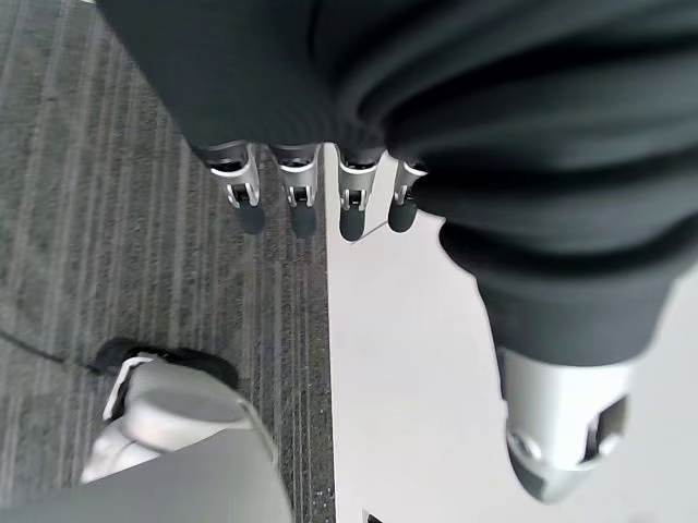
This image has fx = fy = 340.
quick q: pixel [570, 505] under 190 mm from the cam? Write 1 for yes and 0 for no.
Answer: 0
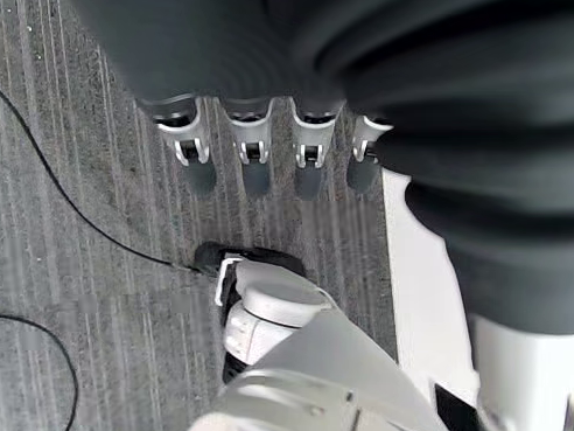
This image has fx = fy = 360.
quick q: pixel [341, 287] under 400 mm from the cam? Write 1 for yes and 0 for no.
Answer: 0
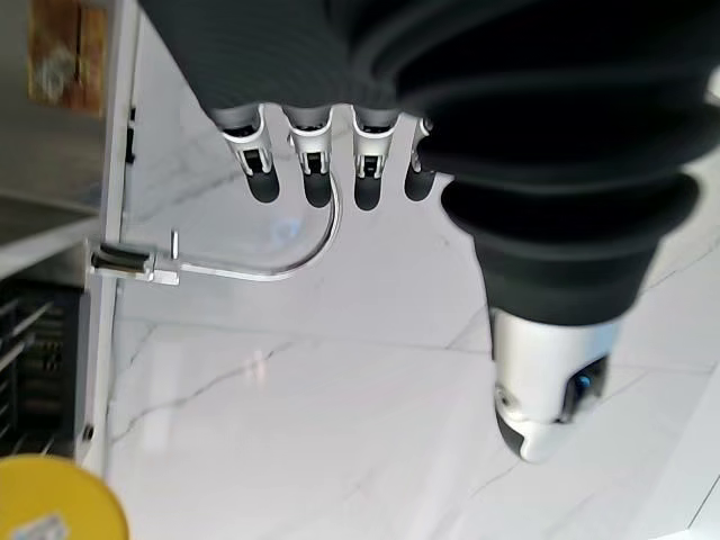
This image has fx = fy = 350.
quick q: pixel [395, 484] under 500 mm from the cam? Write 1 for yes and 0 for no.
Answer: 0
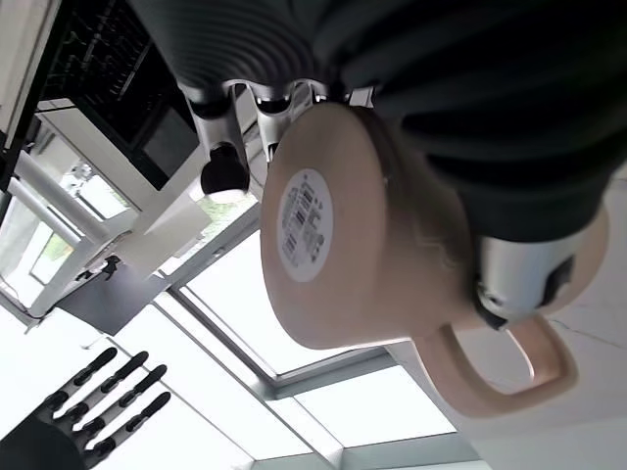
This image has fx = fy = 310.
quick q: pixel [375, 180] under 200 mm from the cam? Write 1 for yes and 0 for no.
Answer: 1
